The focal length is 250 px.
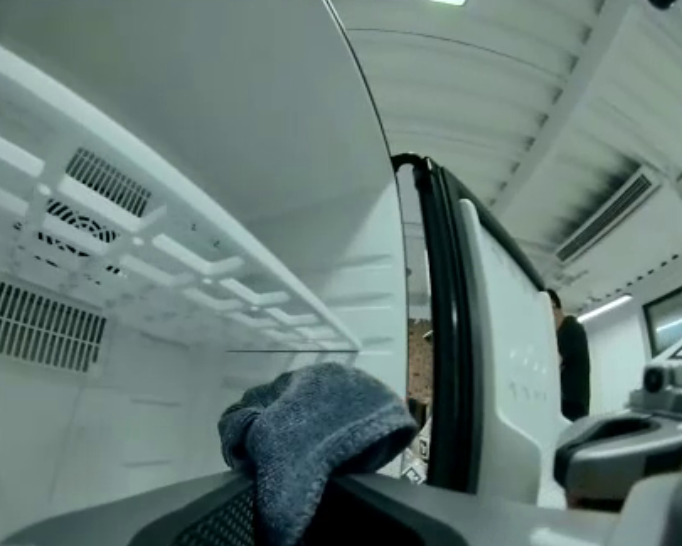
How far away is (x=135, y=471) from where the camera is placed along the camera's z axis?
13.1 cm

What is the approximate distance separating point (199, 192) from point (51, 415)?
20.0 cm

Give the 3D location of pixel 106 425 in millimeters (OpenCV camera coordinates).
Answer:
(-187, 115, 125)

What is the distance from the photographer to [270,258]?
0.324 feet

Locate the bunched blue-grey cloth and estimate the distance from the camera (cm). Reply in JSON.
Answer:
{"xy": [310, 430], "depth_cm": 7.8}

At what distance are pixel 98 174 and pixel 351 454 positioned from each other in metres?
0.279

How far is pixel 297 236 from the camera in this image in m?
0.295

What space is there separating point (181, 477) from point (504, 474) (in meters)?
0.304

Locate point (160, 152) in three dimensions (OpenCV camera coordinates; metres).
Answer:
(-0.182, -0.142, 0.231)

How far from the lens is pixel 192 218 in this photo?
0.069 m

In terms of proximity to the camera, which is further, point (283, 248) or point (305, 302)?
point (283, 248)

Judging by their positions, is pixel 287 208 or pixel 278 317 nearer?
pixel 278 317

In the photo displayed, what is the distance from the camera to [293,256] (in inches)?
11.12

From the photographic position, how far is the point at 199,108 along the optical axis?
209 millimetres

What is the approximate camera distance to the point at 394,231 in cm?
26.2

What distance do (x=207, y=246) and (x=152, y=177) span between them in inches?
9.84

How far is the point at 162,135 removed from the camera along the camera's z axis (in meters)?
0.222

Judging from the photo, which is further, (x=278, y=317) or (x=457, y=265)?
(x=457, y=265)
